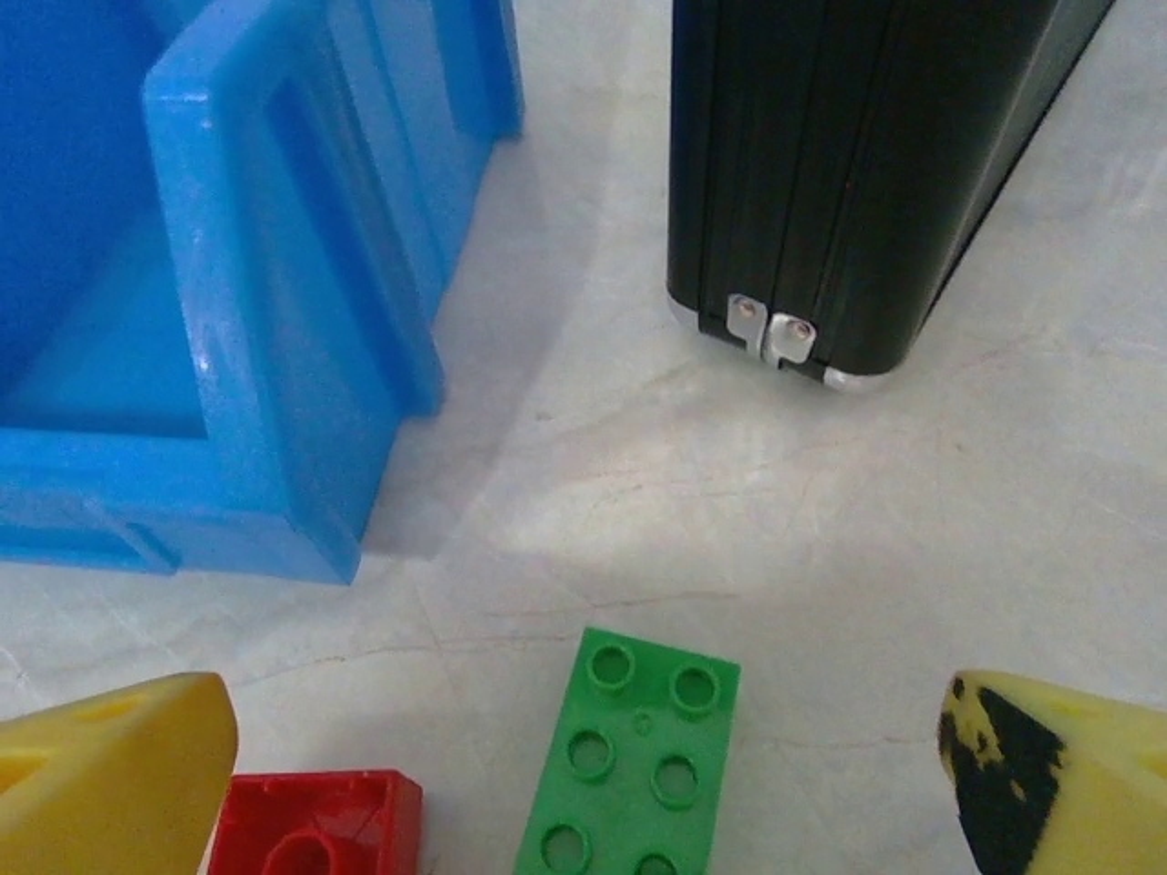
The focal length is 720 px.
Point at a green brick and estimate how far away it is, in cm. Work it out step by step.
Pixel: (629, 755)
Opposite edges: (549, 749), (719, 792)
Apparent size = sqrt((719 - 549)^2 + (792 - 749)^2) = 175 px
Physical size ≈ 3.1 cm
Depth = focal length * physical size / apparent size = 720 * 3.1 / 175 = 12.8 cm
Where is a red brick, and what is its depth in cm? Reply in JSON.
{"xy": [312, 823], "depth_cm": 13.6}
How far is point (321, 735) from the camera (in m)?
0.156
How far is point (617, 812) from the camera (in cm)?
12.3
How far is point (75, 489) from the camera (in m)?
0.134
